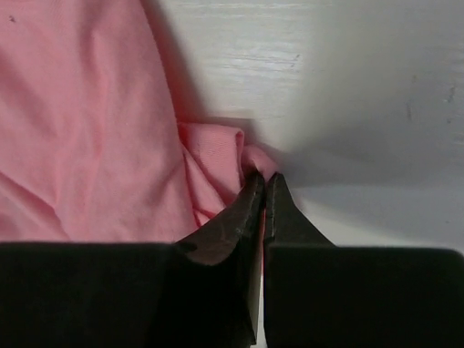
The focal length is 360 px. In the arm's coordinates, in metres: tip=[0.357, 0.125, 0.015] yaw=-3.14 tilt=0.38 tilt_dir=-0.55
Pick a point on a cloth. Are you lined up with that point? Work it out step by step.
Cloth: pixel (89, 158)
Going straight down, the gripper lands at: (268, 179)
Gap right in the image ≈ -0.074 m
Gap up in the image ≈ 0.005 m
Image right, in the arm's axes = (cos(yaw), sin(yaw)) = (cos(-3.14), sin(-3.14)) = (-1.000, -0.002)
Image up, in the arm's axes = (-sin(yaw), cos(yaw)) = (0.002, -1.000)
Move = gap right · image right + gap up · image up = -0.074 · (-1.000, -0.002) + 0.005 · (0.002, -1.000) = (0.074, -0.005) m
Goal = tip + move = (0.357, 0.125) + (0.074, -0.005) = (0.431, 0.120) m
Length of the move = √(0.074² + (-0.005)²) = 0.074 m
Lined up (within 0.02 m)? 0.074 ≥ 0.02, so no
